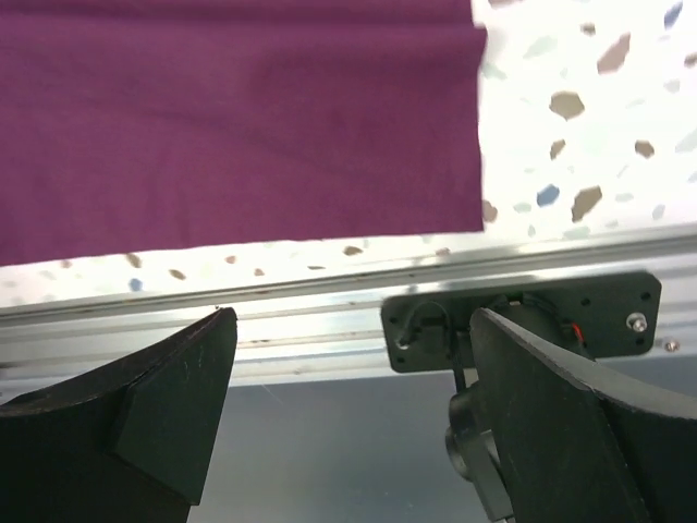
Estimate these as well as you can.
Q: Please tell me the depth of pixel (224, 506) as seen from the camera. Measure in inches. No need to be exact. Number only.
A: 19
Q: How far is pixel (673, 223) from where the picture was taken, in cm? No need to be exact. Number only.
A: 29
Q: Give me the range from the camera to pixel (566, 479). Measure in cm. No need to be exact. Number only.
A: 8
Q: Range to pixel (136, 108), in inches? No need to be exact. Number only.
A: 11
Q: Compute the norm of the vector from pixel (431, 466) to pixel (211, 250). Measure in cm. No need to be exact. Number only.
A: 30
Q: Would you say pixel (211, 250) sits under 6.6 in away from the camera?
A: no
